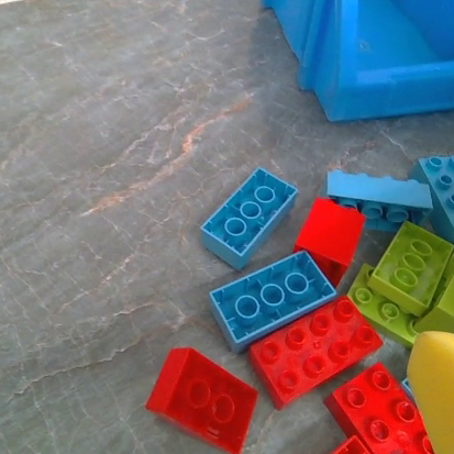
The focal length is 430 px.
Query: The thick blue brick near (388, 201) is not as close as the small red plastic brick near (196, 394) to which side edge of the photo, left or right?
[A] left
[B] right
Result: A
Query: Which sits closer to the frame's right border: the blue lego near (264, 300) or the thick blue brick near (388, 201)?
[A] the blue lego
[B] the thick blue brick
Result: B
